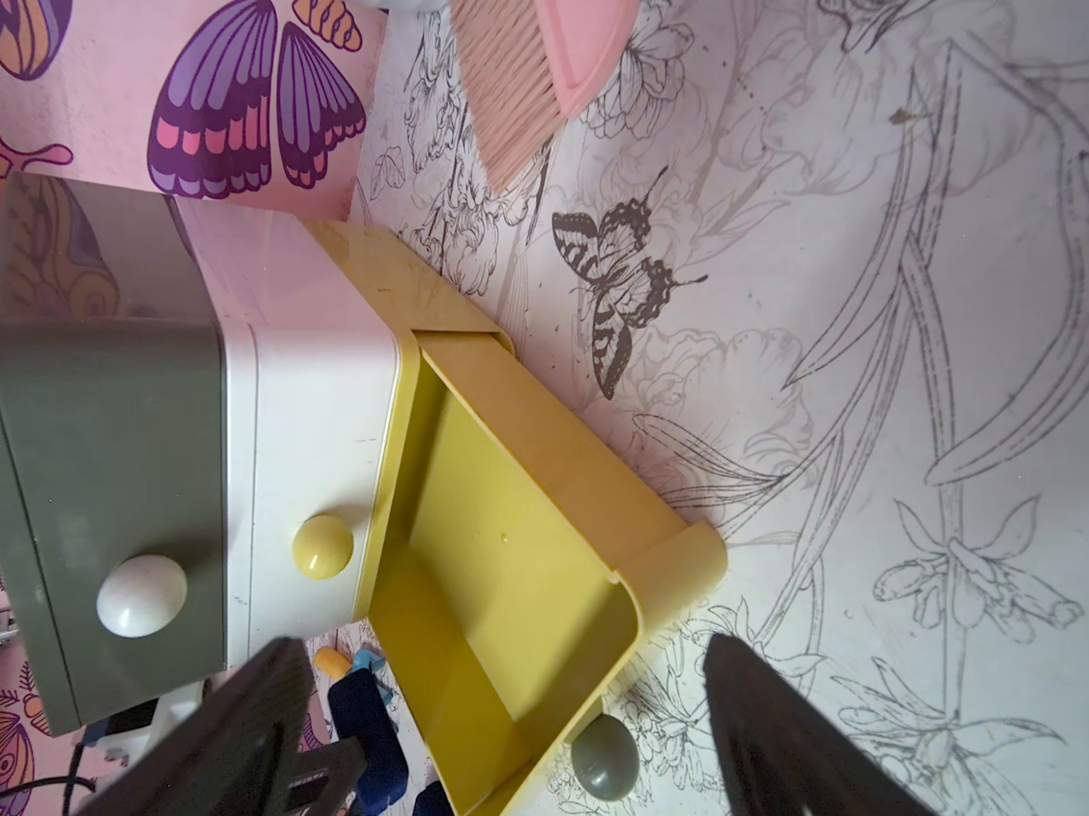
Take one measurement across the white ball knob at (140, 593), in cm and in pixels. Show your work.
Actual size ≈ 2.8 cm
Edges: (115, 568), (168, 622)
Size in the image = √((168 − 115)² + (622 − 568)²) = 76 px
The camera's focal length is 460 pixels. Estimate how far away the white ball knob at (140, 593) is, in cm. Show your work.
Depth = focal length × actual size ÷ size in the image = 460 × 2.8 ÷ 76 = 16.9 cm
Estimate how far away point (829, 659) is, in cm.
15.5
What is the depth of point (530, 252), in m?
0.250
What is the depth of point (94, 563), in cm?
17.9
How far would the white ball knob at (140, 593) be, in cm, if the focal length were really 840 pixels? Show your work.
Depth = focal length × actual size ÷ size in the image = 840 × 2.8 ÷ 76 = 30.9 cm
